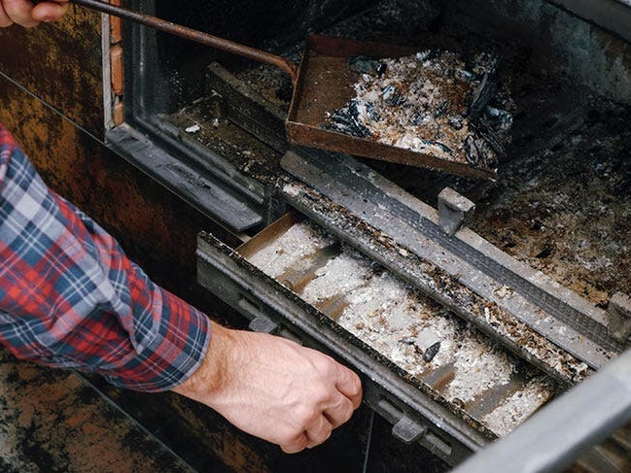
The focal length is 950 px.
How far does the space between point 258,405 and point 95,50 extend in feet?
3.70

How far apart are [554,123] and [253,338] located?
128 centimetres

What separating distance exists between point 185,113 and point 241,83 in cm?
20

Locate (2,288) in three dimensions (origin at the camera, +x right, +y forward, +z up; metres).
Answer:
(-0.51, 1.56, -0.09)

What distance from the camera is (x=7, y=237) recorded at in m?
1.53

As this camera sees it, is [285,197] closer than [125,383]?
No

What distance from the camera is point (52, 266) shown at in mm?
1576

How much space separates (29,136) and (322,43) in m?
1.12

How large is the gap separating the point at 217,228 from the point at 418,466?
0.79 meters

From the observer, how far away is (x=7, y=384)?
10.8 feet

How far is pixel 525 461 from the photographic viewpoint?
2.31 feet

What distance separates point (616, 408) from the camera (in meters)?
0.75

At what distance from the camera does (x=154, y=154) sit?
2617 millimetres

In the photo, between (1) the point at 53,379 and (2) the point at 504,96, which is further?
(1) the point at 53,379

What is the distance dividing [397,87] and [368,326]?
0.67 metres

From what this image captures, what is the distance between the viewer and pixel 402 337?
2.06 m

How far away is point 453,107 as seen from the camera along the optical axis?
2.36m

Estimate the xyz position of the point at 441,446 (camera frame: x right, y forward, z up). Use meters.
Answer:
(0.25, 1.89, -0.42)

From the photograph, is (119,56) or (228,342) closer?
(228,342)

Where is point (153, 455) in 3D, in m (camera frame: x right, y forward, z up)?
(-0.55, 3.24, -0.74)

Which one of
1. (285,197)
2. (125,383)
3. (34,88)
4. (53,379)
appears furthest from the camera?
(53,379)

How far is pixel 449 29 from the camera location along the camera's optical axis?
302cm

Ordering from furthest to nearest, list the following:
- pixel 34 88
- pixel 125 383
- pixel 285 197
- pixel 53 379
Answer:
pixel 53 379 > pixel 34 88 > pixel 285 197 > pixel 125 383
